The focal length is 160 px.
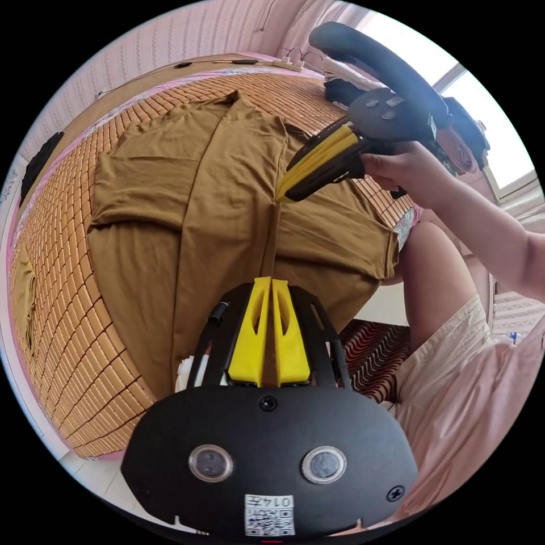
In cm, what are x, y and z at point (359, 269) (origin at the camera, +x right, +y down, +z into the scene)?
(12.9, -1.2, 22.4)

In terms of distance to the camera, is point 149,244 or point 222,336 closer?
point 222,336

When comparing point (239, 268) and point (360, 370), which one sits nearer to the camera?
point (239, 268)

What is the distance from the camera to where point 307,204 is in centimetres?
22.8

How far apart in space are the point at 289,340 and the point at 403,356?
0.344m

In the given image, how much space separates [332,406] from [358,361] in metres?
0.382

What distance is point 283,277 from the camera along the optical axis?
0.203m

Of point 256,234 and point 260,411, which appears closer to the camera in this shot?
point 260,411

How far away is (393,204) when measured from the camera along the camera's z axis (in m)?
0.293

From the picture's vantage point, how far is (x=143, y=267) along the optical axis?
0.164 m

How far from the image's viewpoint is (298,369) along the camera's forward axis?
6.2cm

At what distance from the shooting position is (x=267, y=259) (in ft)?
0.653

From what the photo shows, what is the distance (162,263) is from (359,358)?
0.450 meters

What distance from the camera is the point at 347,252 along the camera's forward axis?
224mm

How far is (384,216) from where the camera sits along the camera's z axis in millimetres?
274

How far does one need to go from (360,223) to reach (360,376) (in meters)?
0.325

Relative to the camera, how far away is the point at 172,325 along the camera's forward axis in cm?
16.5

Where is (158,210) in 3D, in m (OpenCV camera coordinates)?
(-0.162, -0.095, 0.178)

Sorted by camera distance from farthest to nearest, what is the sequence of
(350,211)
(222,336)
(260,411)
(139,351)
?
(350,211) → (139,351) → (222,336) → (260,411)

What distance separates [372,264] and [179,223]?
29.7 cm

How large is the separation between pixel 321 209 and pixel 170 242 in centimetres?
22.2

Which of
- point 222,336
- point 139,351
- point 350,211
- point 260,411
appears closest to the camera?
point 260,411

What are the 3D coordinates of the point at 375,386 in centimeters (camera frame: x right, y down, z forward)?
(20.8, 22.2, 24.3)
